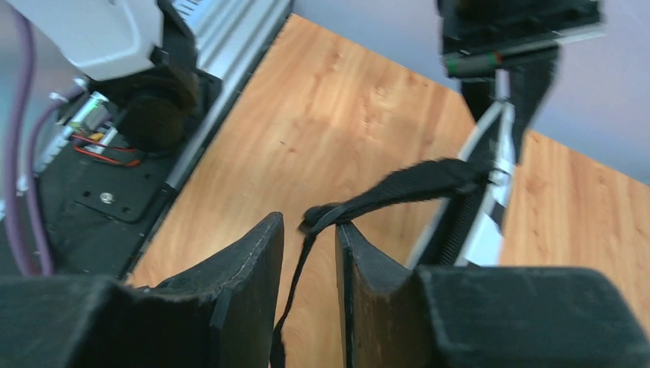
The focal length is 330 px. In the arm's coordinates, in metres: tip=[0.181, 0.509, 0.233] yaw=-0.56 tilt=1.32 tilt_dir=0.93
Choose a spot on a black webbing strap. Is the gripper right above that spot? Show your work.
Black webbing strap: at (434, 179)
Where the gripper would land: (258, 283)
Offset right in the picture ≈ 0.058 m
Offset up in the picture ≈ 0.021 m
Picture right, in the arm's axes = (cos(yaw), sin(yaw)) = (cos(-0.56), sin(-0.56)) = (0.847, -0.531)
Picture up, in the arm's axes = (-sin(yaw), cos(yaw)) = (0.531, 0.847)
Move = offset right · picture right + offset up · picture up = 0.058 · (0.847, -0.531) + 0.021 · (0.531, 0.847) = (0.060, -0.013) m
Target = tip + move = (0.181, 0.509) + (0.060, -0.013) = (0.241, 0.496) m
Distance to move = √(0.060² + (-0.013)²) = 0.061 m
Lined up (within 0.02 m)? 0.061 ≥ 0.02, so no
